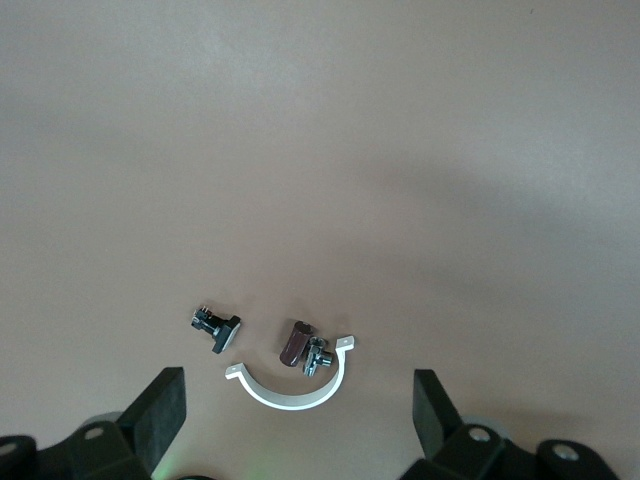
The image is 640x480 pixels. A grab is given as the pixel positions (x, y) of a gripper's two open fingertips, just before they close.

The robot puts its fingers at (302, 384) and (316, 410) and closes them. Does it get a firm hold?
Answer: Yes

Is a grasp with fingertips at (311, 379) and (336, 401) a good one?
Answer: Yes

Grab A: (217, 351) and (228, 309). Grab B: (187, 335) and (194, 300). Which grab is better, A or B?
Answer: A

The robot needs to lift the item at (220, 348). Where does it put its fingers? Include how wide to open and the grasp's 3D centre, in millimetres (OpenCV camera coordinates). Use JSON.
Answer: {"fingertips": [[210, 347], [218, 312]], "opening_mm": 61, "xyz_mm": [-159, 126, 565]}

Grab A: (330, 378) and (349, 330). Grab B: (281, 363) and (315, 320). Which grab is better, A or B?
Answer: B

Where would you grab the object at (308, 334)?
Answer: [[283, 334], [332, 364]]

